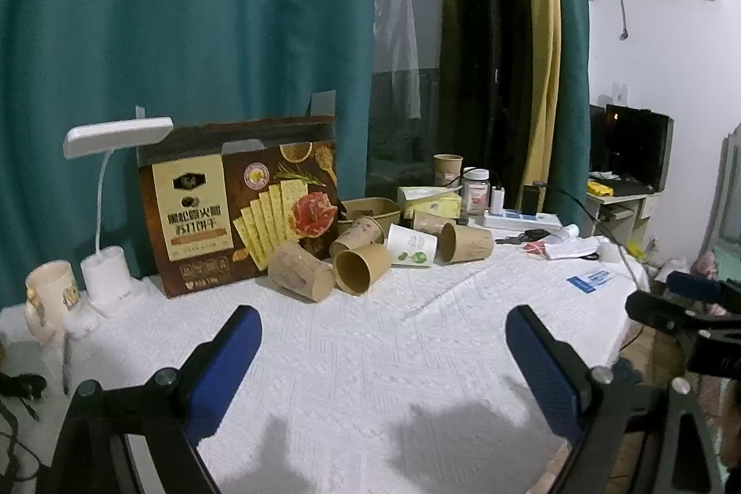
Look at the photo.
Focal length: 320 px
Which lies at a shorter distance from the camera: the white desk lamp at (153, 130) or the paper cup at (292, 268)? The white desk lamp
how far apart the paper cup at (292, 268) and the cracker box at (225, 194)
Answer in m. Around 0.154 m
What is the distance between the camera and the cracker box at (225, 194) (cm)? Around 44.3 cm
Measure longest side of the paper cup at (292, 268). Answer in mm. Around 102 mm
